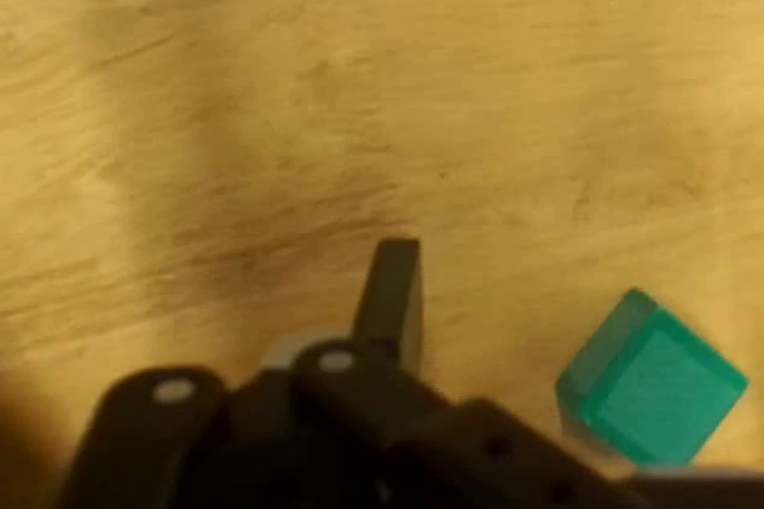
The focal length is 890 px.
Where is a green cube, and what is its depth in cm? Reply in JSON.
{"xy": [666, 386], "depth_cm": 20.5}
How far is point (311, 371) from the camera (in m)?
0.111
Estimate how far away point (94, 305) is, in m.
0.210
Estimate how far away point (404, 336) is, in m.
0.126
